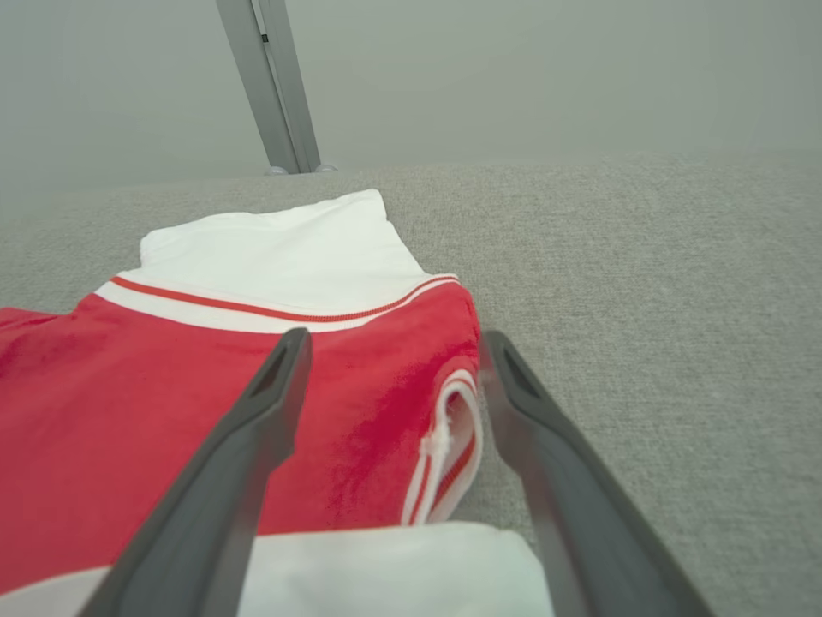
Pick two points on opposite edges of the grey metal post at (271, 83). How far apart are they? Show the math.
Real span ≈ 7.5 cm
Edge pixels: (245, 90), (301, 77)
Apparent span = √((301 - 245)² + (90 - 77)²) = 57 px
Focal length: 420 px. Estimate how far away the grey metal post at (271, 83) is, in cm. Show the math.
Depth = focal length × real span / apparent span = 420 × 7.5 / 57 = 55.3 cm
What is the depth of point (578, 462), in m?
0.07
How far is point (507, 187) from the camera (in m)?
0.25
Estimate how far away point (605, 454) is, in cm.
12.7
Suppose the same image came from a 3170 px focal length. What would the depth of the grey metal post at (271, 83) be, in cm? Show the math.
Depth = focal length × real span / apparent span = 3170 × 7.5 / 57 = 417.1 cm
